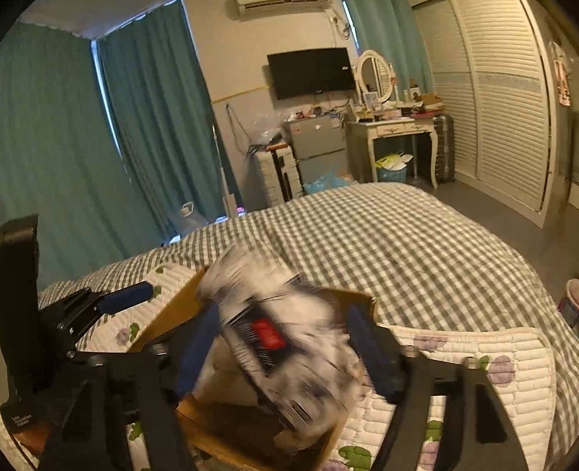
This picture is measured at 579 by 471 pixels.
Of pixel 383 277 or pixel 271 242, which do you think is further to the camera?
pixel 271 242

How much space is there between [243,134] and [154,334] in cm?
194.8

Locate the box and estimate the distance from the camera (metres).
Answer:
(357,295), 0.215 metres

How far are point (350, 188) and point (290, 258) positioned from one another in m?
0.304

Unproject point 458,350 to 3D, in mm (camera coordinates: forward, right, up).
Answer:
(206, 212, -141)

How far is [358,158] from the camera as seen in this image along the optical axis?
6.276 feet

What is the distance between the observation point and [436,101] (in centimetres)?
156.2

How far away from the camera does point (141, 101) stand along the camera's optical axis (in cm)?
153.7

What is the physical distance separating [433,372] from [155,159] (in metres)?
2.292

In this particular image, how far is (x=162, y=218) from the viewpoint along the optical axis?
80.25 inches

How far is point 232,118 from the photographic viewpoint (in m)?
1.794

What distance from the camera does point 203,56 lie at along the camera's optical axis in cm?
148.1

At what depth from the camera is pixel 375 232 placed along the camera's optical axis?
0.421 metres

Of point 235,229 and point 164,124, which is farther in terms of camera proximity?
point 164,124

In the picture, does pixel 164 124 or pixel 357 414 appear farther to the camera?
pixel 164 124

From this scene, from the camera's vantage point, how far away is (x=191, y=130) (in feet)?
5.917

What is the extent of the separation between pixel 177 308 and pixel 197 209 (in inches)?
80.61

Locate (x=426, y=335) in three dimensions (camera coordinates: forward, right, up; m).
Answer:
(0.245, 0.179, -0.128)
